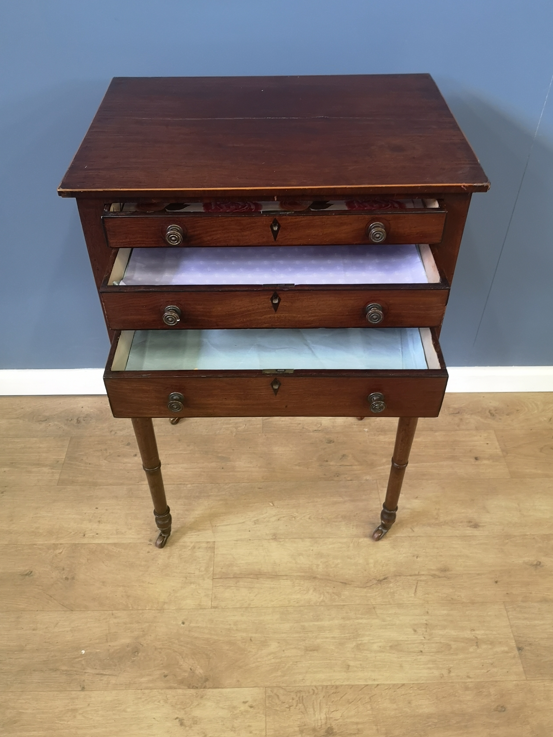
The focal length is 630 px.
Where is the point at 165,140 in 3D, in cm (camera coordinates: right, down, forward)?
(-20, -40, 112)

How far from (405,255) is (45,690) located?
3.67ft

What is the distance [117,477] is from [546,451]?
1.16 metres

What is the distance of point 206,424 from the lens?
1.80 m

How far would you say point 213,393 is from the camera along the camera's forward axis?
1162 mm

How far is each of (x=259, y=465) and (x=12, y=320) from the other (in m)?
0.79

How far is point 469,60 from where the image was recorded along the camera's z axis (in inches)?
52.1

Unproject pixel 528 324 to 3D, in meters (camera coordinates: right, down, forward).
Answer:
(0.70, -0.12, 1.77)

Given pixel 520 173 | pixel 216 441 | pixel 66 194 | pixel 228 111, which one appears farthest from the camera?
pixel 216 441

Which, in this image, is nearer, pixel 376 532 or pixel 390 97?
pixel 390 97

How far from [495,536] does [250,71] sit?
1206 mm

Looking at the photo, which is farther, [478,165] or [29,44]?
[29,44]

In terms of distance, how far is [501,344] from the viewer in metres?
1.82

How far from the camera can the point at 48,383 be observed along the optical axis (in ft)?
6.11

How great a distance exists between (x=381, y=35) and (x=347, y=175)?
0.47 m

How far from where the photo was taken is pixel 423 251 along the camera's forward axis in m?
1.19

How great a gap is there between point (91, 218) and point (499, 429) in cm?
126

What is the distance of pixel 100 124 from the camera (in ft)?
3.81

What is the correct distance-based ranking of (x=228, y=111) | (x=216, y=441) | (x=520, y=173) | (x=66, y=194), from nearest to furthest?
(x=66, y=194), (x=228, y=111), (x=520, y=173), (x=216, y=441)

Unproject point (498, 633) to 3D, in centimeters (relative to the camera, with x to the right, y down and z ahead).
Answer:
(48, 57, 136)

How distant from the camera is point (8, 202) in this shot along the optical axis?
4.94 ft
